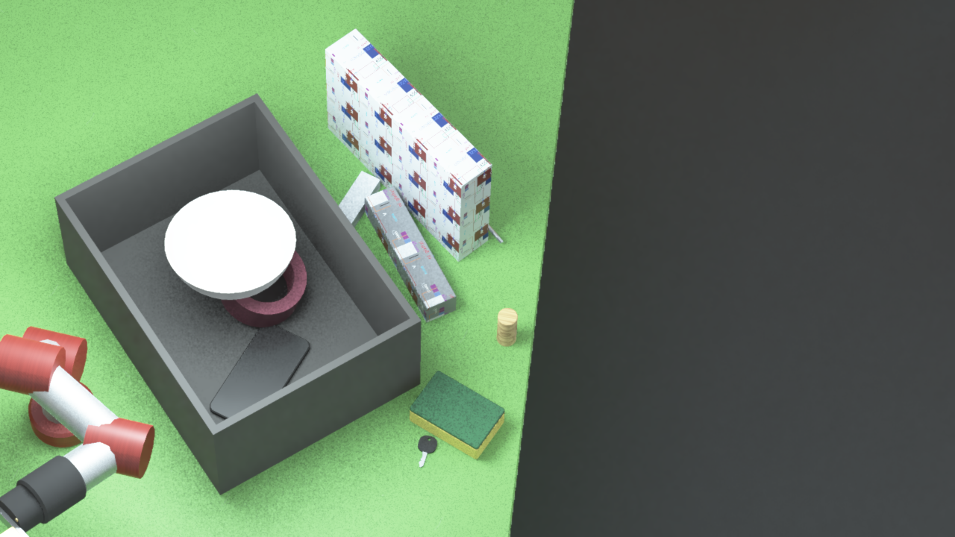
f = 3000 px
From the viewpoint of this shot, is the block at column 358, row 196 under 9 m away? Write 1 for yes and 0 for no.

1

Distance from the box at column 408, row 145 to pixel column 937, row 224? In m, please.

1.21 m

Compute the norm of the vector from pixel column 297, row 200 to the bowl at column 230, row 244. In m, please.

0.12 m

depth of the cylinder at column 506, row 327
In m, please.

3.87 m

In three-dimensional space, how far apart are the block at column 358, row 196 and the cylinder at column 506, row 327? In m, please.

0.29 m

